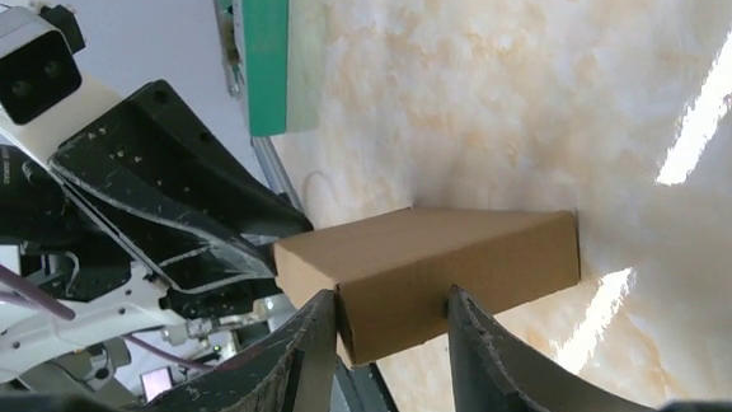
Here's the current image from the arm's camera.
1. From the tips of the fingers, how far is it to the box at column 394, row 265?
1.2 cm.
